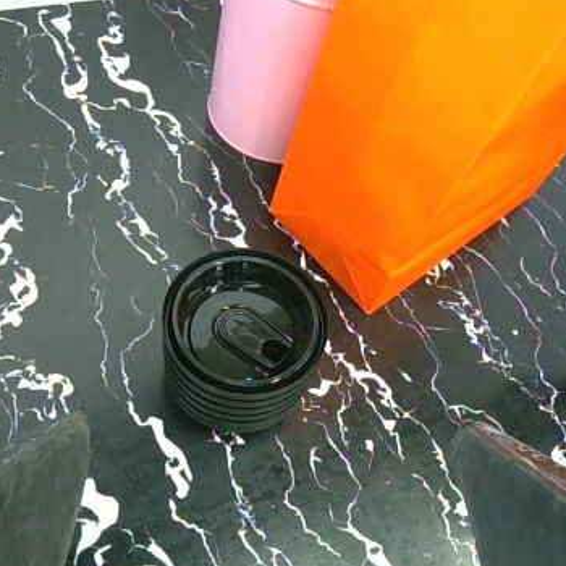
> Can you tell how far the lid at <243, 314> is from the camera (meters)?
Roughly 0.355 meters.
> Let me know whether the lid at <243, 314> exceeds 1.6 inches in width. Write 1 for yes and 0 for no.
1
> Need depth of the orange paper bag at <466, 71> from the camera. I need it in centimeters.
Roughly 28.7 centimeters.
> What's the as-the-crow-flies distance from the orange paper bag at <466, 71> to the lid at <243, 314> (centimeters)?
Roughly 16.6 centimeters.
